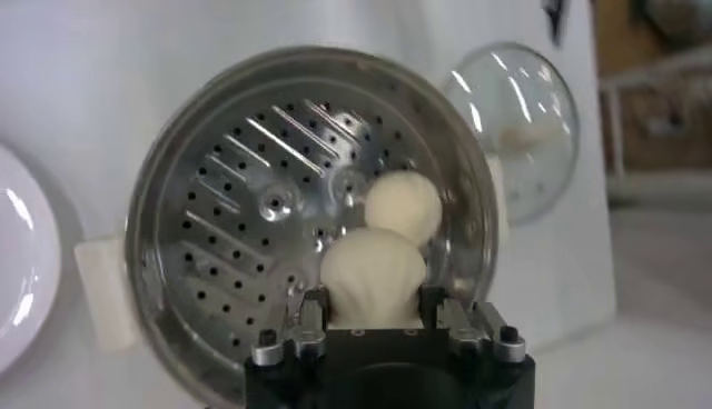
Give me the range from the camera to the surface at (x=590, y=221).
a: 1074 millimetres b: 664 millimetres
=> b
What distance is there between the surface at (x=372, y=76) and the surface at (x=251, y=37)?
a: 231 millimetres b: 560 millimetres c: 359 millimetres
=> a
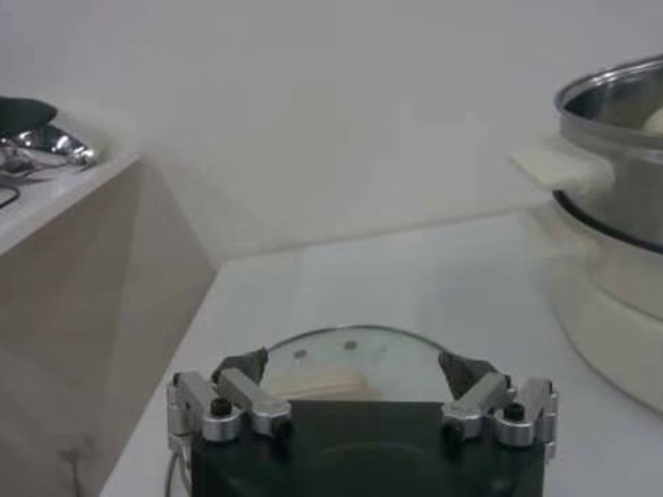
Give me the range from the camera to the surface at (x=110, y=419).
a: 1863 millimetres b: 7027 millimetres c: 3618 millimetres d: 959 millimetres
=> d
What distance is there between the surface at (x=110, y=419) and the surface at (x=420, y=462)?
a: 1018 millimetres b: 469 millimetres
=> a
